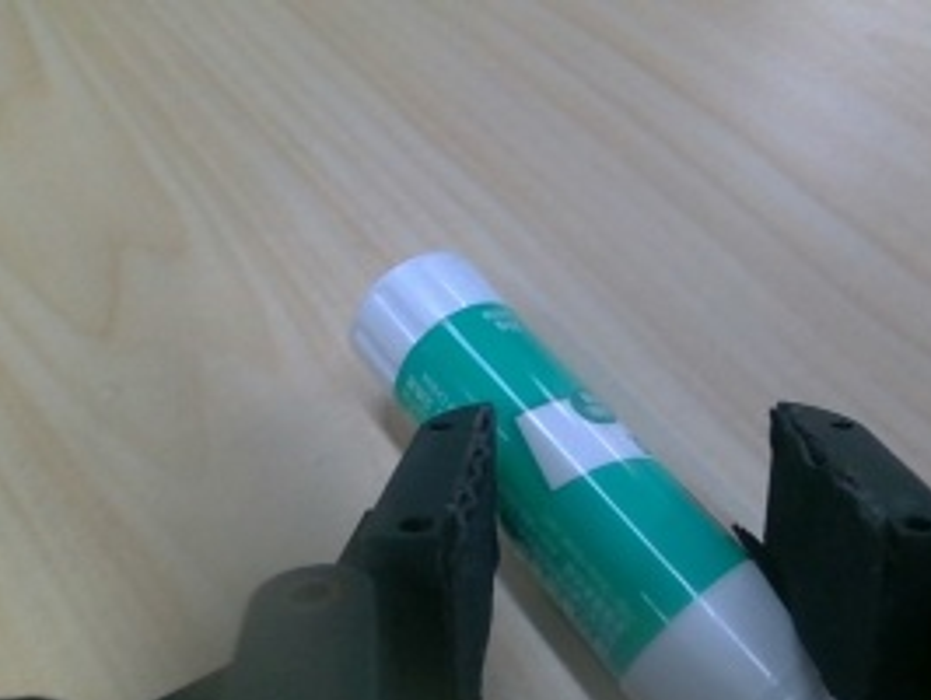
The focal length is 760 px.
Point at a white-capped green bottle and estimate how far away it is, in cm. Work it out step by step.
Pixel: (670, 603)
Opposite edges: (546, 585), (675, 483)
Apparent size = √((675 − 546)² + (585 − 483)²) = 164 px
Actual size ≈ 2.0 cm
Depth = focal length × actual size ÷ apparent size = 760 × 2.0 ÷ 164 = 9.3 cm
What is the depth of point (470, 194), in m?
0.166
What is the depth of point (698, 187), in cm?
16.5
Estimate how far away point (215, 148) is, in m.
0.177
